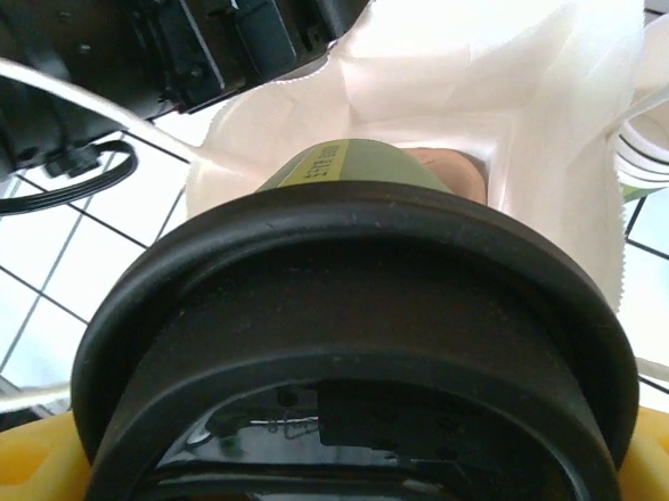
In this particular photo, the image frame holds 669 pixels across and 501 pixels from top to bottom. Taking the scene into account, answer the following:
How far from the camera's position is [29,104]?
0.421ft

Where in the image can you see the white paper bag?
(512, 100)

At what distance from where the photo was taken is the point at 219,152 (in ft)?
0.733

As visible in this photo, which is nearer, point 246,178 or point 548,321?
point 548,321

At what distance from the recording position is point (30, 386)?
0.483 meters

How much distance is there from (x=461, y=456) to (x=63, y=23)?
0.153m

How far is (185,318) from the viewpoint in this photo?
67mm

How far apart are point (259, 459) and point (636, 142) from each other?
0.270 m

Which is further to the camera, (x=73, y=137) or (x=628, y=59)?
(x=628, y=59)

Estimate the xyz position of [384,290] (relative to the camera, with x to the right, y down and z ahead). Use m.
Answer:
(0.007, 0.005, 0.061)

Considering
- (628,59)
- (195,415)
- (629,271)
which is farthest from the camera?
(629,271)

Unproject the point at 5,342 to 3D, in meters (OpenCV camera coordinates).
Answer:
(-0.366, 0.102, 0.499)

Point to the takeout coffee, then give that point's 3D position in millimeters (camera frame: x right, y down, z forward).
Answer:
(352, 317), at (2, 8, 57)

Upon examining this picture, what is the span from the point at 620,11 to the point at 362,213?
210mm

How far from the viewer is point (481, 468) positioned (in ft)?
0.225

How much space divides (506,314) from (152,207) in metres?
0.471

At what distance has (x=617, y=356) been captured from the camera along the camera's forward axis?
68 millimetres

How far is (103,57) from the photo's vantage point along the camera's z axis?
0.139 m

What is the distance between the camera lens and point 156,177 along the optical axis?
0.483 metres
